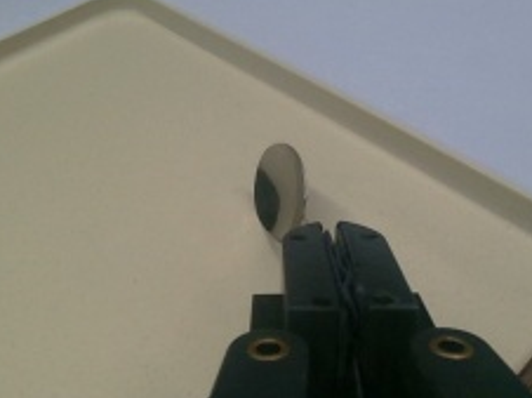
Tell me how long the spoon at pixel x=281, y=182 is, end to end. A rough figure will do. 4 centimetres
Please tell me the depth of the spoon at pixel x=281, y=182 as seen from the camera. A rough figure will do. 19 centimetres
